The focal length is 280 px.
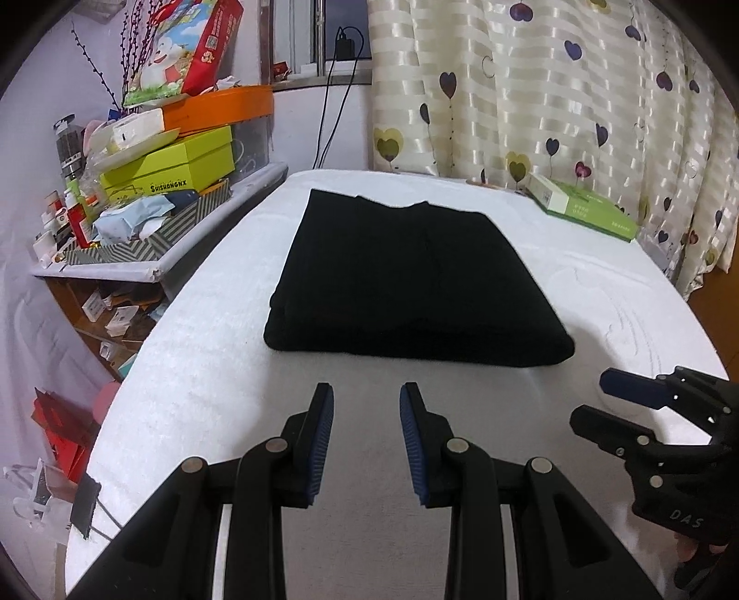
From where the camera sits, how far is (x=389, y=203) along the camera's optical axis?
1.241 feet

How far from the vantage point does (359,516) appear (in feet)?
0.383

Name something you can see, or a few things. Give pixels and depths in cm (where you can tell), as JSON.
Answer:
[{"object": "cluttered shelf", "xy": [153, 267], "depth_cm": 29.0}, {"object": "white bed", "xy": [369, 492], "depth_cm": 12.6}, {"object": "lime-green box", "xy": [170, 170], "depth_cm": 34.0}, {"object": "green box", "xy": [582, 210], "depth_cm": 38.2}, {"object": "black pants", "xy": [410, 286], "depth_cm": 19.5}, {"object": "cream striped curtain", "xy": [554, 93]}]

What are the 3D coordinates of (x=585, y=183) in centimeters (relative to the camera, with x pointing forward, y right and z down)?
(49.4, 55.8, -34.0)

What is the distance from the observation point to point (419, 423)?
3.53 inches

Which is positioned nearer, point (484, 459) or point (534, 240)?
point (484, 459)

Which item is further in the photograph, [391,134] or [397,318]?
[391,134]

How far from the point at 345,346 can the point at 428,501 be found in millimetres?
127

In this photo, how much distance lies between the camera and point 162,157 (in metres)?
0.322

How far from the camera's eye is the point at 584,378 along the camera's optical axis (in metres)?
0.172

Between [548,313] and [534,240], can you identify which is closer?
[548,313]

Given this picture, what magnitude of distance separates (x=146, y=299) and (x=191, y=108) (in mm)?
487

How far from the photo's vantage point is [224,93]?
366 millimetres

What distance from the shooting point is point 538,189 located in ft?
1.423

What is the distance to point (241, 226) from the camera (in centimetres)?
32.5

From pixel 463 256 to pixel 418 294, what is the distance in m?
0.074

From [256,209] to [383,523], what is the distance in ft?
1.301

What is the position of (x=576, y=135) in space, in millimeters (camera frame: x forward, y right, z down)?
(410, 484, -415)
